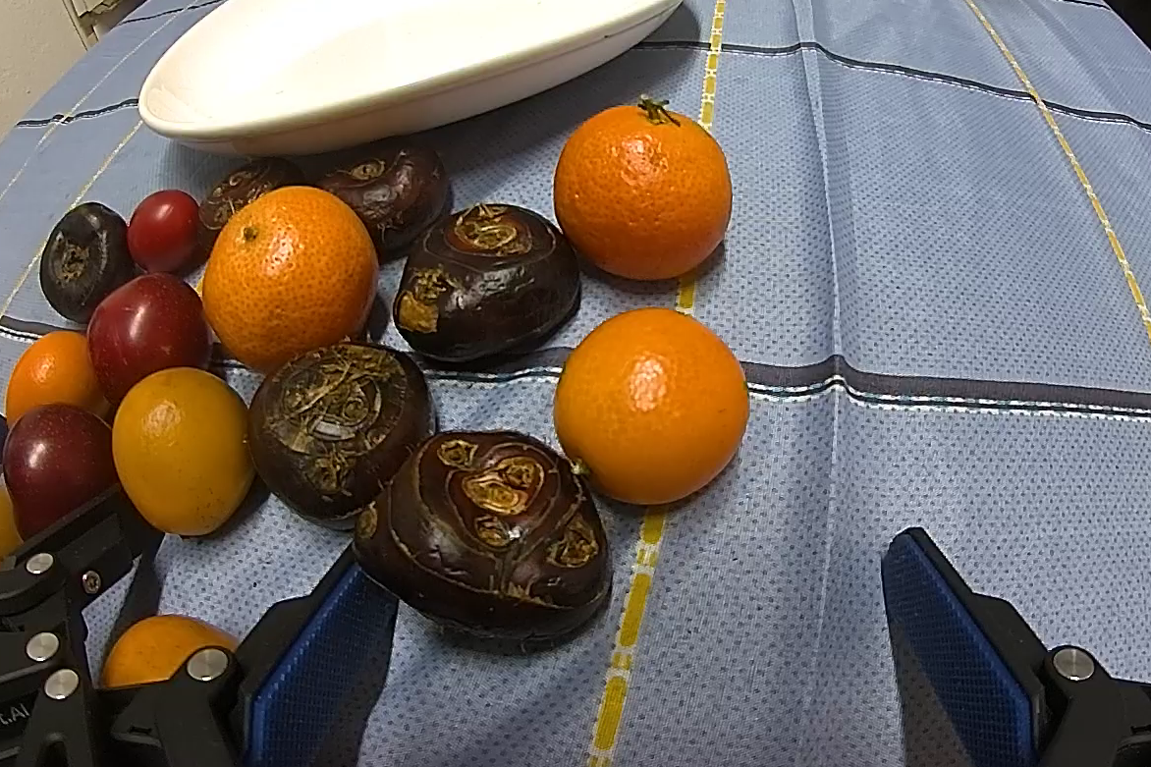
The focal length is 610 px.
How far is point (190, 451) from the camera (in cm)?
9.8
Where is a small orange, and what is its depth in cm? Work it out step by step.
Location: (650, 395)
Edge pixels: (584, 340), (718, 474)
Size in the image = sqrt((718 - 584)^2 + (474 - 340)^2) = 190 px
True size: about 3.4 cm
Depth = focal length * true size / size in the image = 610 * 3.4 / 190 = 10.9 cm
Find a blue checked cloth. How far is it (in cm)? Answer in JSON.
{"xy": [918, 289], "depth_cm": 15.3}
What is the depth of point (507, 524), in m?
0.094
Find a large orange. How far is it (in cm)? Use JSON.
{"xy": [639, 178], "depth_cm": 13.0}
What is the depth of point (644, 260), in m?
0.139
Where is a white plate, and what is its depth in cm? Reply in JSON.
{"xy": [438, 23], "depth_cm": 24.1}
